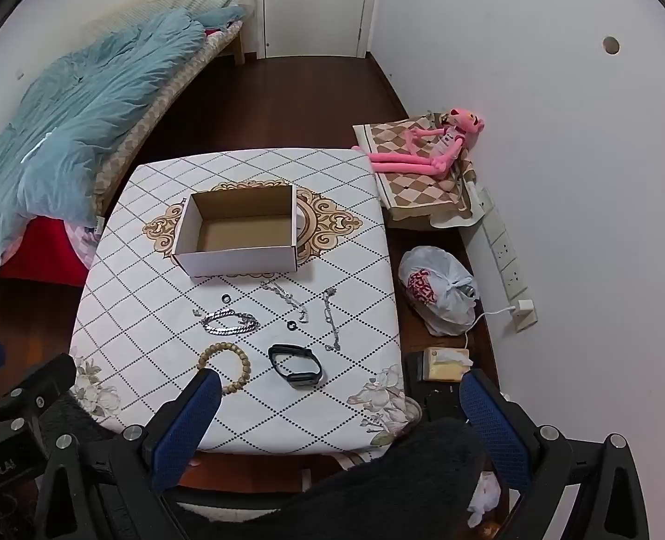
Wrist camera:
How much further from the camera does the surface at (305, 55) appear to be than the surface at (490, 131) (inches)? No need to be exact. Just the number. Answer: 50
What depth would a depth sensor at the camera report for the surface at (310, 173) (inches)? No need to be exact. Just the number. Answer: 21
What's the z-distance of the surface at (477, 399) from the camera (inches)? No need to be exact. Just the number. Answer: 3
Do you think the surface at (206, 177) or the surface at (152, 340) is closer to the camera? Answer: surface at (152, 340)
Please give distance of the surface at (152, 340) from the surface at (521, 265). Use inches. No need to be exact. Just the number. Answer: 32
